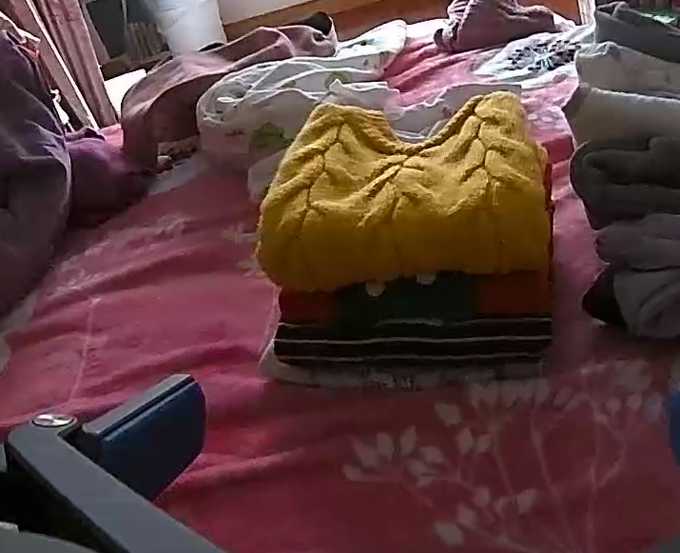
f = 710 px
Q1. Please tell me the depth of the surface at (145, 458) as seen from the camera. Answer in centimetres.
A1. 11.9 centimetres

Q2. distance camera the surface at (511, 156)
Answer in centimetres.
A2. 47.4 centimetres

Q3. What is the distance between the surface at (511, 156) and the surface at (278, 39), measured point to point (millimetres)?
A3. 734 millimetres

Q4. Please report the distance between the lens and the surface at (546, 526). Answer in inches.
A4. 15.6 inches

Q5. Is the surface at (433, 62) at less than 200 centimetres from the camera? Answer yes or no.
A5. yes

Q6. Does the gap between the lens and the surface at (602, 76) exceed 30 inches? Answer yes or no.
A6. no

